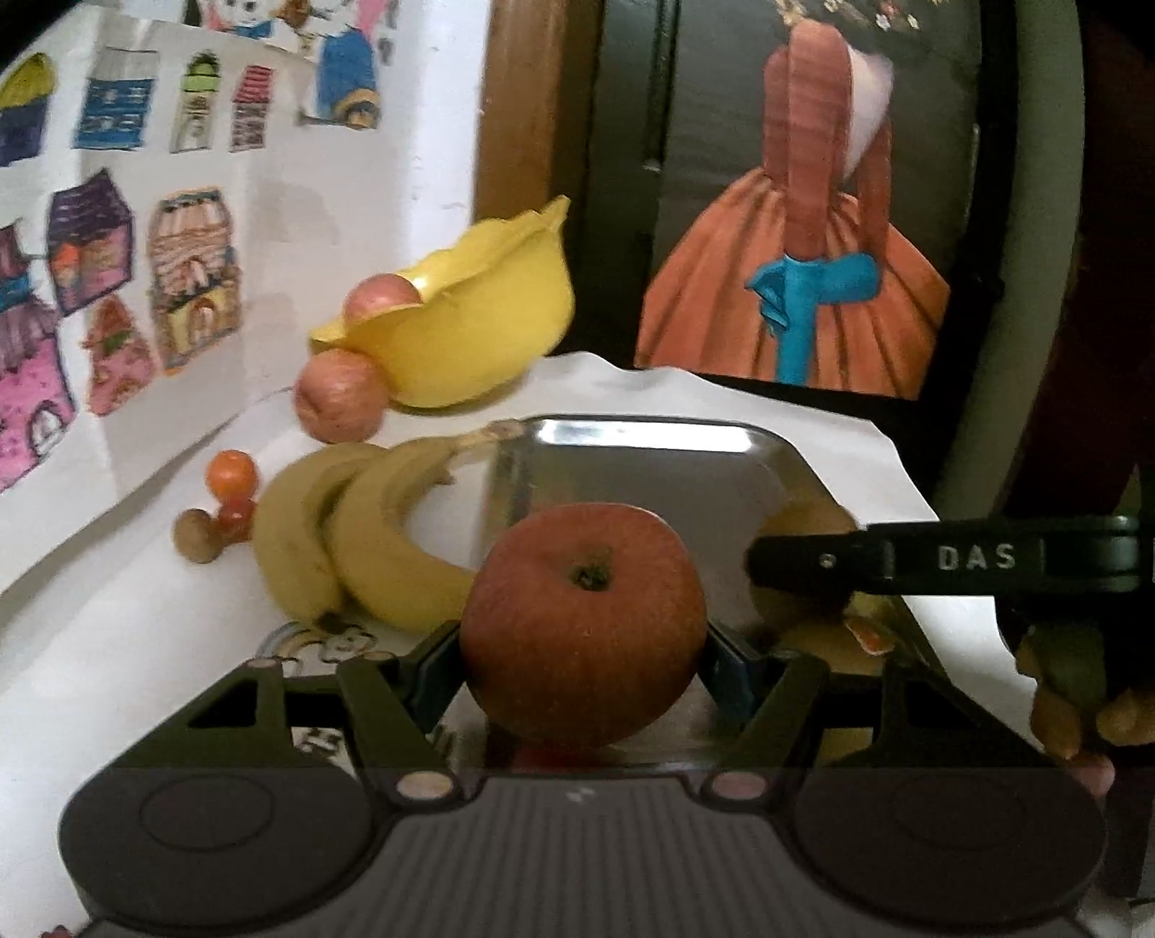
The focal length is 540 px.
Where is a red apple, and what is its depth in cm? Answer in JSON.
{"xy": [583, 620], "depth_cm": 12.2}
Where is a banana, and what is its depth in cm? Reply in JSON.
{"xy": [294, 565], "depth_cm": 20.0}
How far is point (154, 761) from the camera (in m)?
0.051
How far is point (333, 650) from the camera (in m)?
0.197
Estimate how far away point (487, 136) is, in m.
0.446
